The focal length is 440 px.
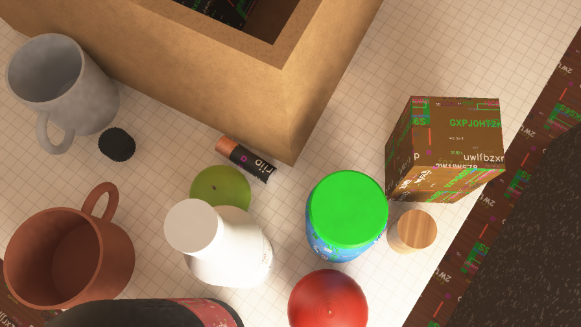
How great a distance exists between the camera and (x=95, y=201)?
0.418m

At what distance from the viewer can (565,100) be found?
1.324 m

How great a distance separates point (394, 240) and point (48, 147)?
14.17 inches

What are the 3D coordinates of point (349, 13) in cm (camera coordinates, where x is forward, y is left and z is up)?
(38.9, -5.2, 13.4)

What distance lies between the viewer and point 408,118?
370mm

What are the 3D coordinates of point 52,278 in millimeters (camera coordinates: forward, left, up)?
(458, 249, -121)

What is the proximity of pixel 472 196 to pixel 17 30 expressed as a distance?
58.4cm

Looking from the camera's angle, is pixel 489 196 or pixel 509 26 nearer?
pixel 509 26

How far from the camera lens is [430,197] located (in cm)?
44.6

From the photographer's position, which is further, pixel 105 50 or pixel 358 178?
pixel 105 50

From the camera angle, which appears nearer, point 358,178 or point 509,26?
point 358,178

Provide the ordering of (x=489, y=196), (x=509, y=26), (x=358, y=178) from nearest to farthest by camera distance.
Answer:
(x=358, y=178)
(x=509, y=26)
(x=489, y=196)

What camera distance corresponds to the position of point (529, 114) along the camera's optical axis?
51.81 inches

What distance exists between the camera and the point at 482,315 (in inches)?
38.02

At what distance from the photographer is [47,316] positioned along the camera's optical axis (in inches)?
47.20

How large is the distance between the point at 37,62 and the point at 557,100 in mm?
1383

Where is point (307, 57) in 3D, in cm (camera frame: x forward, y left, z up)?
(32.2, -1.2, 7.8)

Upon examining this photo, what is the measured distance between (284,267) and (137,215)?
6.74 inches

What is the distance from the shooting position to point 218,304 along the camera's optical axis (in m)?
0.404

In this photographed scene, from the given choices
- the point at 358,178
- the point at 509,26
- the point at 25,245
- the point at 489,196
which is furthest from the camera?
the point at 489,196

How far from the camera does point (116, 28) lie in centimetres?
36.0

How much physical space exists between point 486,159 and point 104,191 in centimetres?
34.8

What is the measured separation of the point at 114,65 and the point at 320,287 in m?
0.316
